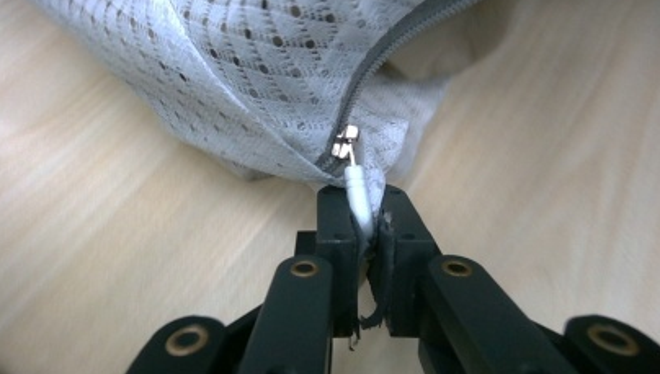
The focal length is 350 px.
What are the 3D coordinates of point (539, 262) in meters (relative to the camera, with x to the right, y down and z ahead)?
(0.067, 0.024, 0.113)

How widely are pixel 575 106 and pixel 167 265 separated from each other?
0.159 meters

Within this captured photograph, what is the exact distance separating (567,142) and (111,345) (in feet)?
0.547

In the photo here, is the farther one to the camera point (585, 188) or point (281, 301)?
point (585, 188)

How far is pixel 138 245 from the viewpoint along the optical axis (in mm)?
116

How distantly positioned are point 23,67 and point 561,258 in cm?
22.0

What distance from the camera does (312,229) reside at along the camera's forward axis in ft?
0.362

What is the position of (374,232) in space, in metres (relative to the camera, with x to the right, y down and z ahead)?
(0.011, 0.011, 0.088)

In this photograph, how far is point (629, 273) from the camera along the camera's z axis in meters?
0.111

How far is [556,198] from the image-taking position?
0.121 m

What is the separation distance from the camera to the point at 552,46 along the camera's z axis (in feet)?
0.484

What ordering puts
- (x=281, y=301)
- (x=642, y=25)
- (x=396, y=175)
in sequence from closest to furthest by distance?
1. (x=281, y=301)
2. (x=396, y=175)
3. (x=642, y=25)

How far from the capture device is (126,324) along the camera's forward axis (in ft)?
0.350

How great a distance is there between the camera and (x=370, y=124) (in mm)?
106

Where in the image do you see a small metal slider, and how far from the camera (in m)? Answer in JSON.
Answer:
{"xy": [343, 142], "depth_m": 0.095}

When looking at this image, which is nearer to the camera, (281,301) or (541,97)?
(281,301)

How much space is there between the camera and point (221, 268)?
0.374 ft

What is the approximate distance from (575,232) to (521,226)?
0.017 m
